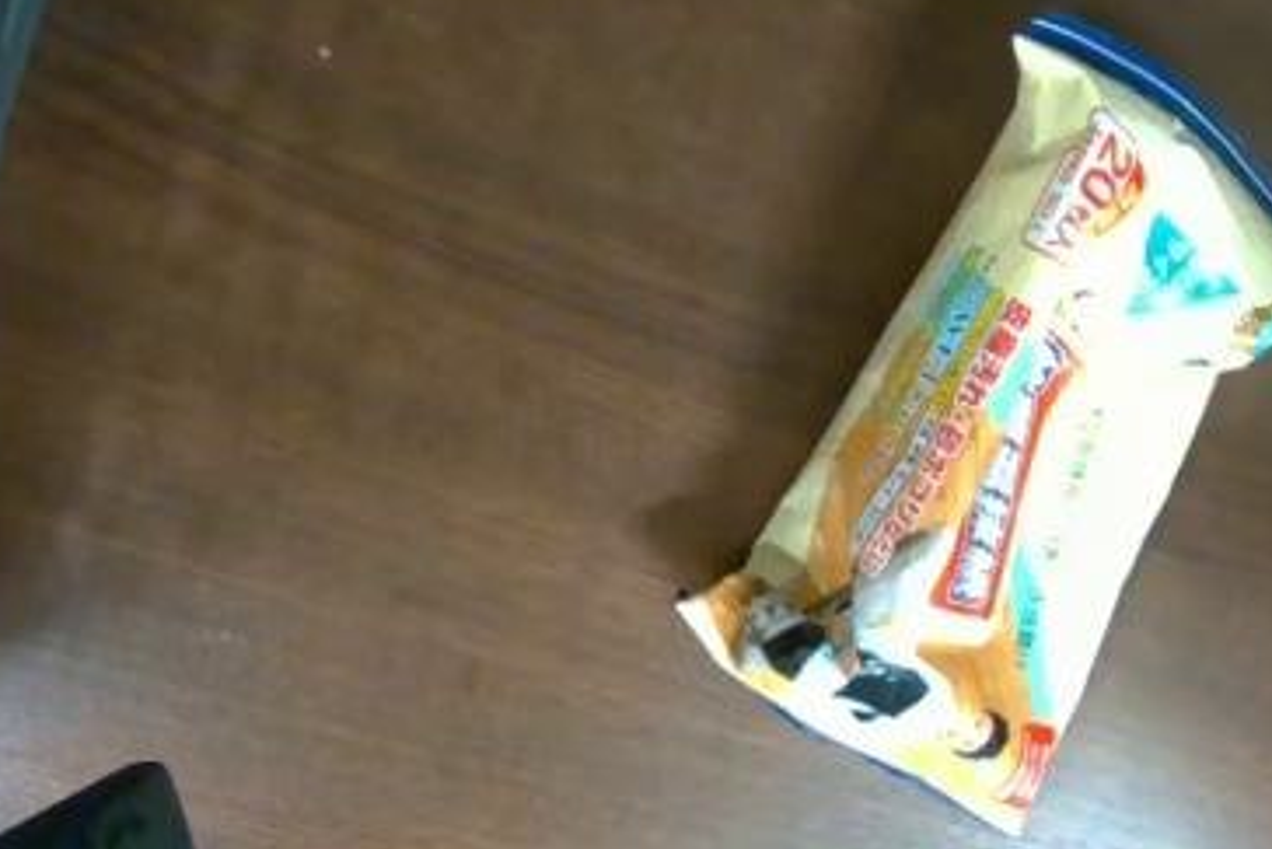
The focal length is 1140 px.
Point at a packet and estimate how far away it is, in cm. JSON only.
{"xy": [910, 613], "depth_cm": 29.5}
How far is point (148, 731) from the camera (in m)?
0.324
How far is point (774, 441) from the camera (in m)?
0.341
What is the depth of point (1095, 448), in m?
0.338
